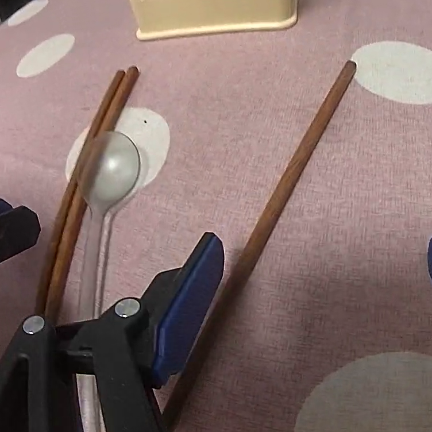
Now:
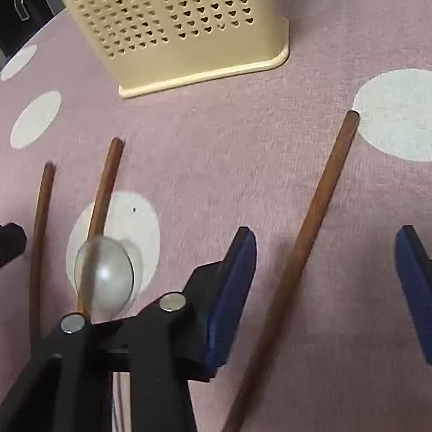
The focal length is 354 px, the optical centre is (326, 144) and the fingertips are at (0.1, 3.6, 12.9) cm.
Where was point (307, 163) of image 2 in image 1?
[310, 96]
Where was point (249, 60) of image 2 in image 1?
[262, 19]
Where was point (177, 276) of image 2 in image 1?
[183, 172]
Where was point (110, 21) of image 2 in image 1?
out of view
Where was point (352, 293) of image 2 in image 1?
[346, 190]
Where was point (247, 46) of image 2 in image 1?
[264, 6]
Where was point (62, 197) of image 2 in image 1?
[70, 113]
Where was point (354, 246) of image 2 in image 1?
[348, 156]
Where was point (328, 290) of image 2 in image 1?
[324, 187]
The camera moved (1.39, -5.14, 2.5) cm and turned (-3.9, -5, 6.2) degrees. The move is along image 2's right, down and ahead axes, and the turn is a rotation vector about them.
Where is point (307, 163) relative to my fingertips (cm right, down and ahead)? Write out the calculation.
In image 1: (310, 96)
Lens distortion: small
Corrected for the turn = (310, 96) rotated by (3.9, 5, -6.2) degrees = (334, 72)
Shift in y = 72 - 163 = -91 px
Pixels from centre = 72 - 144 = -72 px
Depth = (focal length * move down - pixels from centre * move ahead) / shift = (354 * (-5.14) - (-72) * 2.5) / (-91) = (-1819.56 - (-180)) / (-91) = -1639.56 / (-91) = 18.0 cm
Right of the camera = (x - centre x) * depth / focal length = (307 - 326) * 18.0 / 354 = -1.0 cm
Down from the camera = (y - centre y) * depth / focal length = (163 - 144) * 18.0 / 354 = 1.0 cm
Offset = (right, down, depth) - fingertips = (-1.0, 1.0, 18.0) - (0.1, 3.6, 12.9) = (-1.1, -2.6, 5.1) cm
Would closing now pinch that exact spot? no
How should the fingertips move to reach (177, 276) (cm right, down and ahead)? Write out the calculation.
In image 1: (183, 172)
Lens distortion: too large to triangulate
Estimated depth: about 14.5 cm
Right of the camera: about -6.9 cm
Down from the camera: about 6.1 cm
Offset = (right, down, depth) - fingertips = (-6.9, 6.1, 14.5) - (0.1, 3.6, 12.9) = (-7.0, 2.5, 1.6) cm
Would closing now pinch that exact spot? no
